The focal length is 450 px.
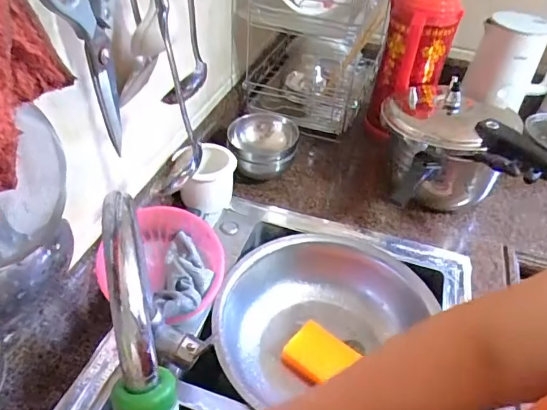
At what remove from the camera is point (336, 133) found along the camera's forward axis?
1.015m

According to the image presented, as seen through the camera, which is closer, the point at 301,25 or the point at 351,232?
the point at 351,232

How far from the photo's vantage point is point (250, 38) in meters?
0.964

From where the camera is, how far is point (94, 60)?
350 millimetres

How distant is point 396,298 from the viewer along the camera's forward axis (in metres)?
0.759

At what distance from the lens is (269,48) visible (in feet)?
3.236

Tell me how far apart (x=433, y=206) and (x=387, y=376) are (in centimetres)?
54.6

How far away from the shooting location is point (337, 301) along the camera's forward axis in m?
0.799

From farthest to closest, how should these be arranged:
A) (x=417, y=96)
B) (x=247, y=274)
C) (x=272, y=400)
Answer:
(x=417, y=96) > (x=247, y=274) > (x=272, y=400)

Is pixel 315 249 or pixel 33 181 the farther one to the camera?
pixel 315 249

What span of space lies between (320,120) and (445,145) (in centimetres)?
31.7

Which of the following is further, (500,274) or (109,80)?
(500,274)

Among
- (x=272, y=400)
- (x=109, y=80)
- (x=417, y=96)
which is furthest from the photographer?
(x=417, y=96)

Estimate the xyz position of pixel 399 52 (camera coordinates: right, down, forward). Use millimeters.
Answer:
(268, -323, 956)

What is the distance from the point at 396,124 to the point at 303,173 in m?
0.217

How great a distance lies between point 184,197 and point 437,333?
21.22 inches

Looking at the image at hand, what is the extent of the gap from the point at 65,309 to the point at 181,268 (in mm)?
156

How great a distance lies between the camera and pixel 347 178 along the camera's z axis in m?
0.925

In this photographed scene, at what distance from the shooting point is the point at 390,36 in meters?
0.934

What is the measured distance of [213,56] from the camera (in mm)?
954

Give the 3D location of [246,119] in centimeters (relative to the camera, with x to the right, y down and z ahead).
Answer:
(-5.4, -17.1, 90.3)

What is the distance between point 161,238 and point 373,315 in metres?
0.379

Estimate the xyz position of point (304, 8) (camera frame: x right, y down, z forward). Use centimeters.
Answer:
(6.1, -38.7, 88.3)
